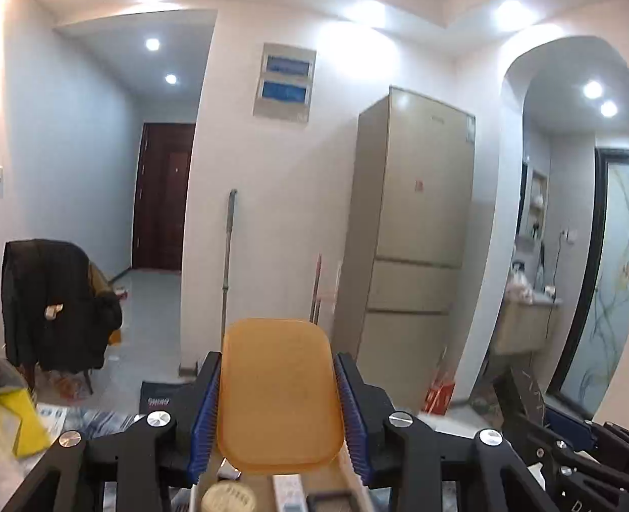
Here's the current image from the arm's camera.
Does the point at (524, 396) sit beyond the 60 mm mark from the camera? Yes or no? yes
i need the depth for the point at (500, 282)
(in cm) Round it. 170
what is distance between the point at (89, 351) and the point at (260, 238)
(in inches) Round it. 44
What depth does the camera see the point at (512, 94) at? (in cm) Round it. 150
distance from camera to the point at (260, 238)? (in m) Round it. 1.76
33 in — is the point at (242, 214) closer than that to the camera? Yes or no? no
